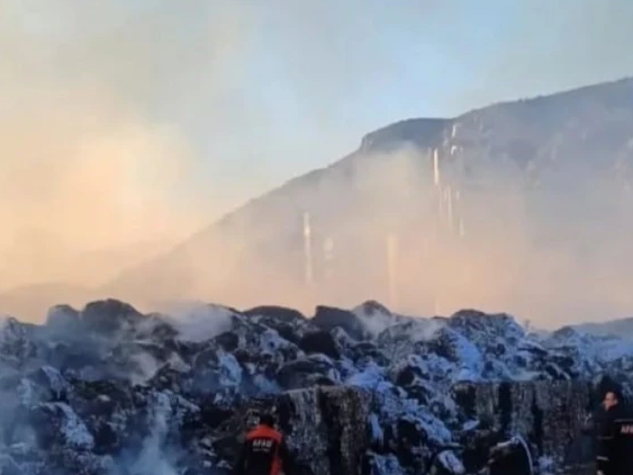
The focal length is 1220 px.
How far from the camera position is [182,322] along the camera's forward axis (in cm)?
2369

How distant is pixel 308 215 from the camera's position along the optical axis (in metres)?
43.3

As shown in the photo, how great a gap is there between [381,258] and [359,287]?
3.94m

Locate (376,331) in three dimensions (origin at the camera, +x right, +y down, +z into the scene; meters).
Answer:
(1.31, 2.05, 26.85)

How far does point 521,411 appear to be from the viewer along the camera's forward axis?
21785mm

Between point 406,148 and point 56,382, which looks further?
point 406,148

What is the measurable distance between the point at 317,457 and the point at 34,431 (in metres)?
4.37

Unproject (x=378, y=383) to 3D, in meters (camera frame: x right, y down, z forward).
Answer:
(1.10, 2.59, 21.86)

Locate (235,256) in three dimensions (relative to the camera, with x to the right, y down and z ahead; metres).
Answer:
(-2.62, 0.60, 39.97)

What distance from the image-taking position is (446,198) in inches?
1840

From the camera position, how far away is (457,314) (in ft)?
89.6

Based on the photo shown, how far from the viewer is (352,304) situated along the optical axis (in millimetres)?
35354

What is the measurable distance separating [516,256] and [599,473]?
33981 millimetres

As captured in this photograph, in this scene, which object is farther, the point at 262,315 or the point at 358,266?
the point at 358,266

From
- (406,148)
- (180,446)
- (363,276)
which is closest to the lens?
(180,446)

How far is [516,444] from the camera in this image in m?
20.2

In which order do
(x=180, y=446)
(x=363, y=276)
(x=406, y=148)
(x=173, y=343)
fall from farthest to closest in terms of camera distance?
1. (x=406, y=148)
2. (x=363, y=276)
3. (x=173, y=343)
4. (x=180, y=446)

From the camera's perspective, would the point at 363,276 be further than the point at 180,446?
Yes

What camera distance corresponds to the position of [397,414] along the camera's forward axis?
20.5 meters

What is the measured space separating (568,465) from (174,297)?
12.3 meters

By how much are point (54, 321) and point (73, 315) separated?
1.37 feet

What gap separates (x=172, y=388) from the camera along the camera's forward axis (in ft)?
69.5

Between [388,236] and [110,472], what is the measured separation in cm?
2612
